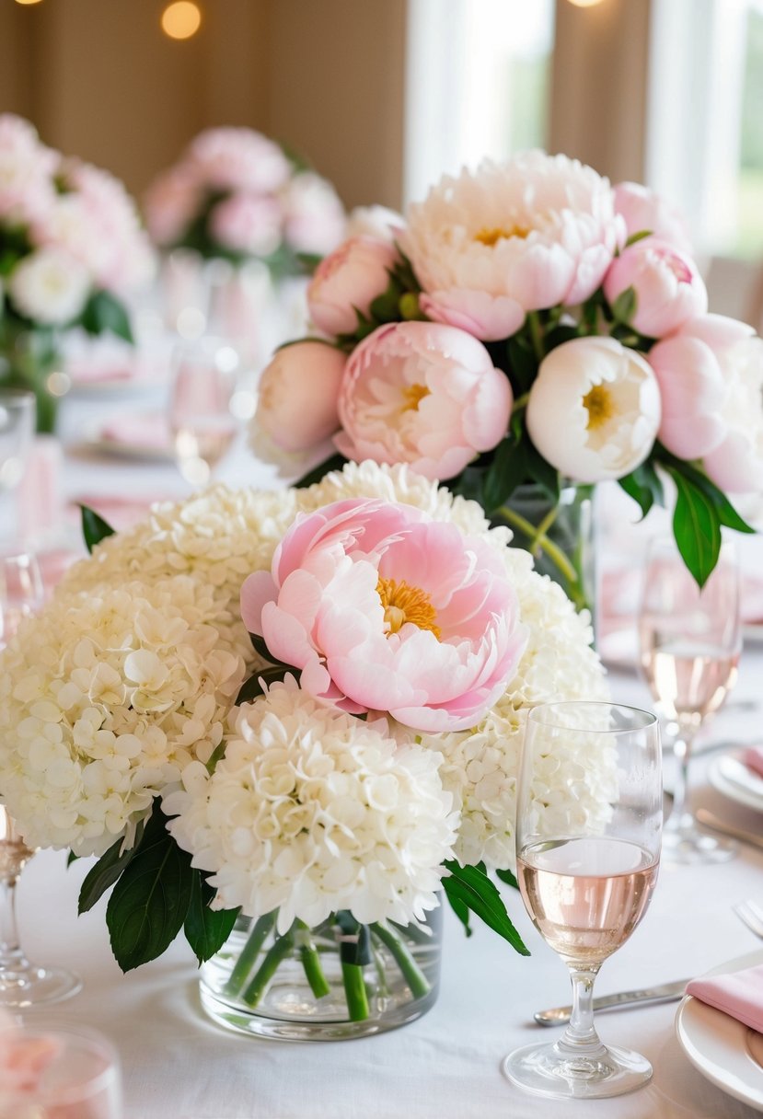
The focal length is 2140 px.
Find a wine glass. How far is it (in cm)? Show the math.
Position in the image: (587, 873)
Edges: (574, 1098), (595, 705)
Span in pixels = √((595 - 574)² + (1098 - 705)²) = 394 px
True span ≈ 18.5 cm
Distance = focal length × true span / span in pixels = 2140 × 18.5 / 394 = 100.5 cm
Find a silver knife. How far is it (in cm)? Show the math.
Position in the image: (617, 1001)
Edges: (535, 1020), (685, 987)
Span in pixels = √((685 - 535)² + (1020 - 987)²) = 154 px
True span ≈ 7.8 cm
Distance = focal length × true span / span in pixels = 2140 × 7.8 / 154 = 108.4 cm
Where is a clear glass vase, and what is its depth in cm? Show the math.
Position in the image: (323, 978)
Edges: (201, 987), (437, 967)
Span in pixels = √((437 - 201)² + (987 - 967)²) = 237 px
True span ≈ 11.9 cm
Distance = focal length × true span / span in pixels = 2140 × 11.9 / 237 = 107.5 cm
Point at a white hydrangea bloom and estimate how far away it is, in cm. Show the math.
Position in the image: (316, 814)
Edges: (172, 792), (452, 844)
Span in pixels = √((452 - 172)² + (844 - 792)²) = 285 px
True span ≈ 12.5 cm
Distance = focal length × true span / span in pixels = 2140 × 12.5 / 285 = 93.9 cm
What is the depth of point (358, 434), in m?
1.296
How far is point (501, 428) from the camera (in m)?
1.277
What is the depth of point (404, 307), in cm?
131.9
